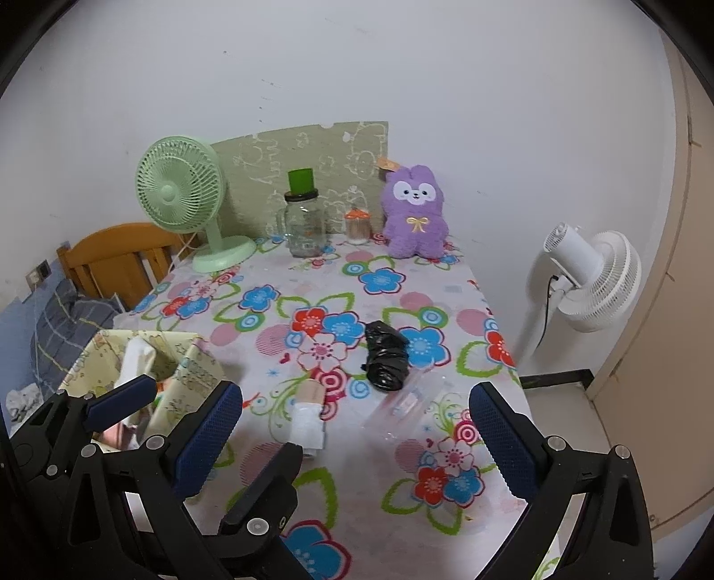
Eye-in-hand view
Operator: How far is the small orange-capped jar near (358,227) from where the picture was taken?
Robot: Close to 60.3 centimeters.
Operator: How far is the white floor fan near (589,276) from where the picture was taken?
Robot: Close to 48.6 centimeters.
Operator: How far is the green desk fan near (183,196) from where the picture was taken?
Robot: Close to 42.5 centimeters.
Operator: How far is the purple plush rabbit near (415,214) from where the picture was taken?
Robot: Close to 52.9 centimeters.
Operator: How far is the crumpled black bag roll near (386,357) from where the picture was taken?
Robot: Close to 30.5 centimeters.
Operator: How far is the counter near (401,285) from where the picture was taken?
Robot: Close to 47.8 centimeters.
